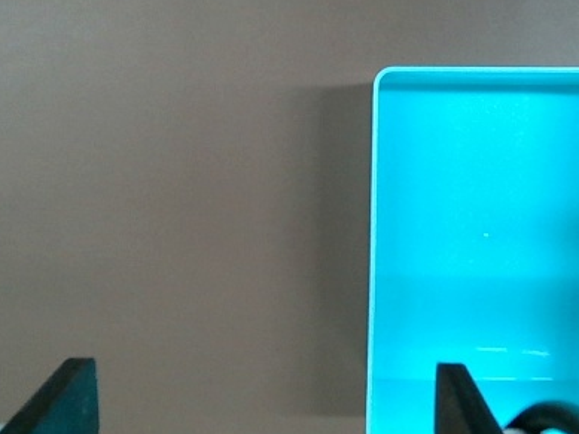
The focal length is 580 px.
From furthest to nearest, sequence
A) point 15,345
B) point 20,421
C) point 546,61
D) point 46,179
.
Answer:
point 15,345
point 46,179
point 546,61
point 20,421

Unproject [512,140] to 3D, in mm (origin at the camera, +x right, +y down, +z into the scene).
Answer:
(213, -73, 538)

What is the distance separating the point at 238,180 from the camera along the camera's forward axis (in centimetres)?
55.9

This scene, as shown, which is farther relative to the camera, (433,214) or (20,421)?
(433,214)

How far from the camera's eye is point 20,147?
1.844ft

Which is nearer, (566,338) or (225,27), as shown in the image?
(225,27)

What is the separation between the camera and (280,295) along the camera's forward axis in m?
0.582

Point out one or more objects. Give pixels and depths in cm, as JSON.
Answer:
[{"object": "blue box", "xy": [482, 235], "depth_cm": 55.9}]

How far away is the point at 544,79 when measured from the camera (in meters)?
0.494

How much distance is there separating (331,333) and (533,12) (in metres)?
0.366

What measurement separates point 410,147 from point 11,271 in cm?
41.3

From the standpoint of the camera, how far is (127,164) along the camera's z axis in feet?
1.839

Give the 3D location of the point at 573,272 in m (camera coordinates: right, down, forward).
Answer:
(0.280, 0.055, 0.562)

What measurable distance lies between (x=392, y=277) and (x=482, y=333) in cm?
10.9

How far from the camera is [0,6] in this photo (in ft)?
1.750

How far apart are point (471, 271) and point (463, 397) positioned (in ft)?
1.509

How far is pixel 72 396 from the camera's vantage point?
141 millimetres

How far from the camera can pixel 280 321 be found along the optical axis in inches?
23.17
